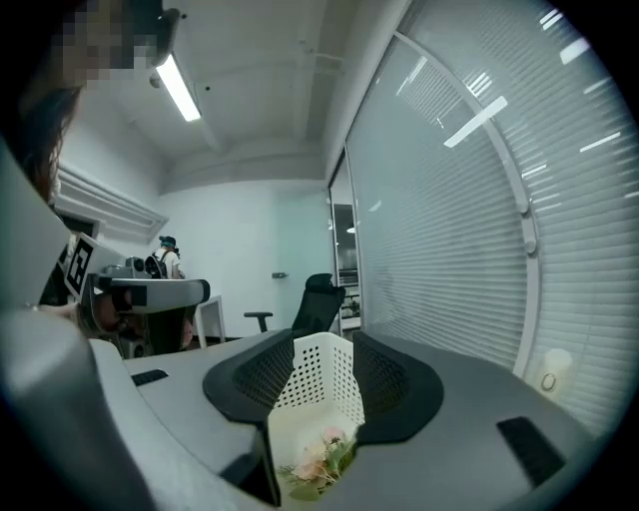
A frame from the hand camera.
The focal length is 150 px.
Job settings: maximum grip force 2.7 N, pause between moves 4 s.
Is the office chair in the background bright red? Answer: No, it's black.
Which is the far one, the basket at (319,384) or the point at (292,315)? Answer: the point at (292,315)
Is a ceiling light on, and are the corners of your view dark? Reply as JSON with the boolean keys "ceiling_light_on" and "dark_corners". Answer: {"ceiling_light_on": true, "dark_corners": true}
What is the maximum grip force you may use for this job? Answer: The maximum grip force is 2.7 N.
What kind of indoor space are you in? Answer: An office-like room
